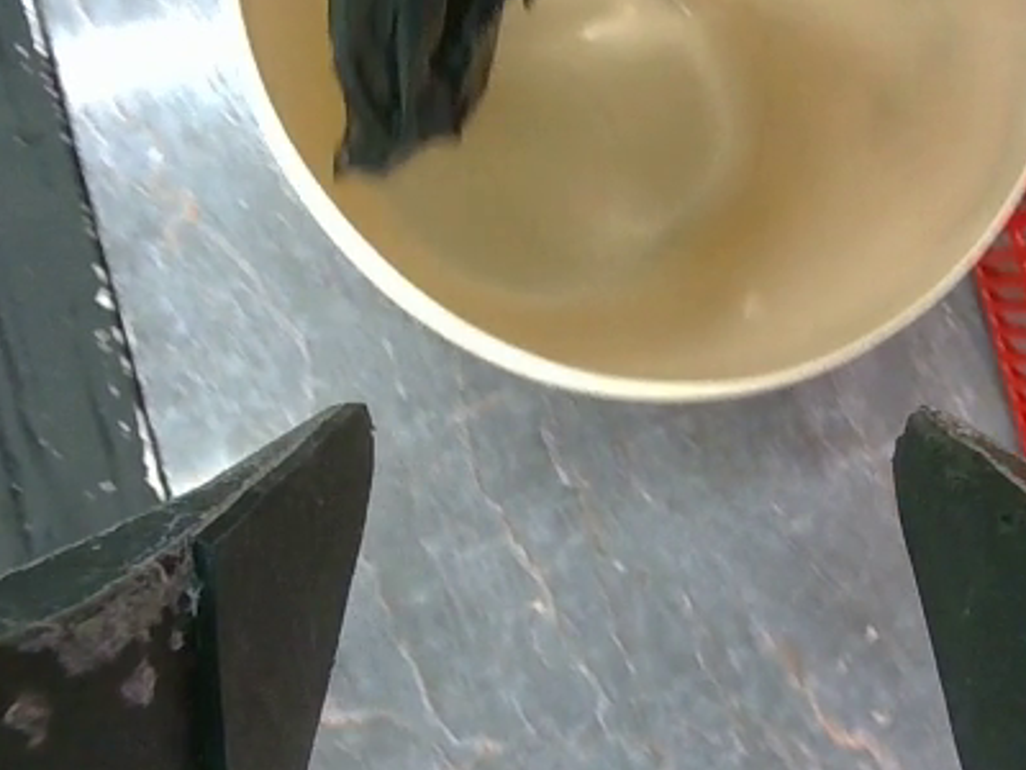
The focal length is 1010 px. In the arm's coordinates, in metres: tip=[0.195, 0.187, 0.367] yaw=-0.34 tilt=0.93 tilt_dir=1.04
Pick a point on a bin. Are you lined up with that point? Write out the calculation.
Bin: pixel (855, 232)
Going straight down, the gripper lands at: (458, 366)
Error right in the picture ~ 0.128 m
Error up in the picture ~ 0.051 m
Picture right, in the arm's axes = (cos(yaw), sin(yaw)) = (cos(-0.34), sin(-0.34)) = (0.943, -0.333)
Picture up, in the arm's axes = (-sin(yaw), cos(yaw)) = (0.333, 0.943)
Move = error right * picture right + error up * picture up = 0.128 * (0.943, -0.333) + 0.051 * (0.333, 0.943) = (0.138, 0.005) m
New position = tip + move = (0.195, 0.187) + (0.138, 0.005) = (0.333, 0.192) m
Distance to move = sqrt(0.138**2 + 0.005**2) = 0.138 m
Lined up (within 0.02 m)? 0.138 >= 0.02, so no
